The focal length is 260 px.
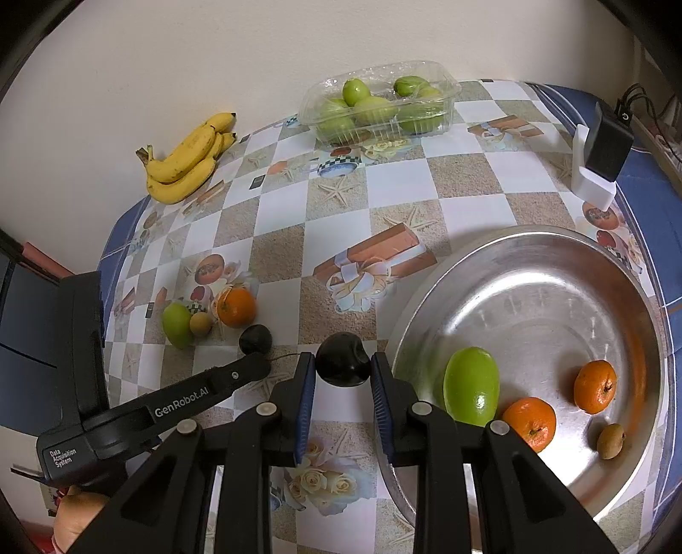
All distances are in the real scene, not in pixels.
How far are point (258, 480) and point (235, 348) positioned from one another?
19.9 centimetres

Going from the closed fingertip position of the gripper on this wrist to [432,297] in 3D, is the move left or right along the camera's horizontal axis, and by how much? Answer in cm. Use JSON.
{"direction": "right", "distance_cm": 5.8}

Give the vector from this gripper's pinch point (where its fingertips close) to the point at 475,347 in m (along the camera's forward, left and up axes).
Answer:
(0.012, -0.081, 0.003)

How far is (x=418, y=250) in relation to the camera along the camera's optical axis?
0.674 feet

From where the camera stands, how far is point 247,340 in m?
0.204

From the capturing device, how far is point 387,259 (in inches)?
8.36

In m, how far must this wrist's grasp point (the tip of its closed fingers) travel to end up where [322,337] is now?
0.080

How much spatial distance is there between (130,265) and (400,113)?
0.525 meters

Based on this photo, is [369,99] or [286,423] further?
[369,99]

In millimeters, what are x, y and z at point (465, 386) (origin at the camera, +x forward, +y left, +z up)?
(131, -72, -54)

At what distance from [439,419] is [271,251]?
23.0 centimetres

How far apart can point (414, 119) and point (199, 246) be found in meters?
0.306

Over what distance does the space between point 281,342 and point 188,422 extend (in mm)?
152

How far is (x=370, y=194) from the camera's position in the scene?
0.796 feet

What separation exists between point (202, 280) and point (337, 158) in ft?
0.712

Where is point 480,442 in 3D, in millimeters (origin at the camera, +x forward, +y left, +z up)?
(64, -45, -47)

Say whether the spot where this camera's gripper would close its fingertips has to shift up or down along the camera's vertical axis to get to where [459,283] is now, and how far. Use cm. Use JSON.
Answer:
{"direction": "up", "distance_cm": 4.3}

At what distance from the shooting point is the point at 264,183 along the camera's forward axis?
1.011 ft

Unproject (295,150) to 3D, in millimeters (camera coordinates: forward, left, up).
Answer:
(322, 62, 199)

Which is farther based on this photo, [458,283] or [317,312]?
[317,312]

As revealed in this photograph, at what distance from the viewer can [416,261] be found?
0.666ft

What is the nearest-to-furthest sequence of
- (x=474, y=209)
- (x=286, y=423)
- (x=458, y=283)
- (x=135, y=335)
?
(x=286, y=423)
(x=458, y=283)
(x=474, y=209)
(x=135, y=335)

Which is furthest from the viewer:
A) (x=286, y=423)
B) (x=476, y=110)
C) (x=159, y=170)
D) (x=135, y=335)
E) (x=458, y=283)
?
(x=159, y=170)

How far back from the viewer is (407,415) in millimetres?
75

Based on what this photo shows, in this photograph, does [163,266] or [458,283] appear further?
[163,266]

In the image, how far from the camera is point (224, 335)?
0.801 ft

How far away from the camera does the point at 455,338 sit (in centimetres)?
16.9
